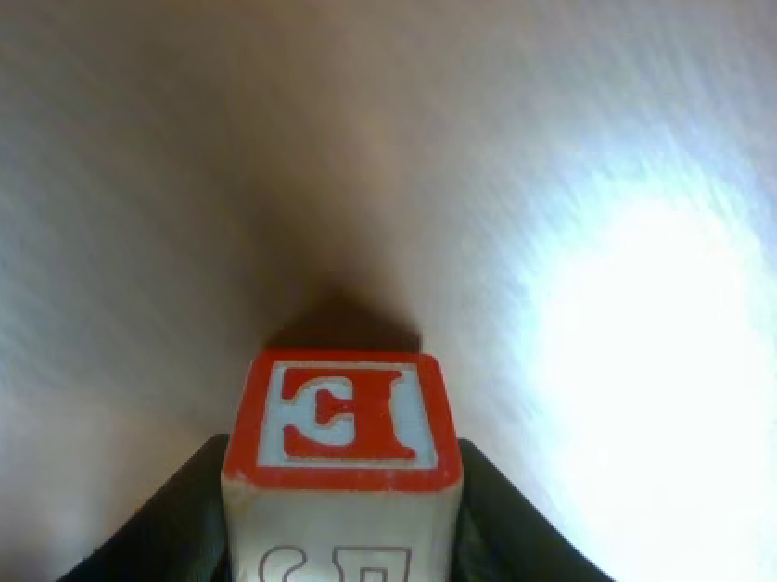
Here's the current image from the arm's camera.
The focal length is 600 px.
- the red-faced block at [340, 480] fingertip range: 2.5 cm
